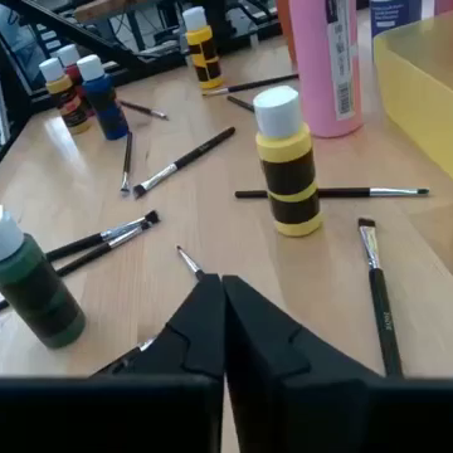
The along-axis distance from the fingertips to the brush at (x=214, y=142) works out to 33 cm.
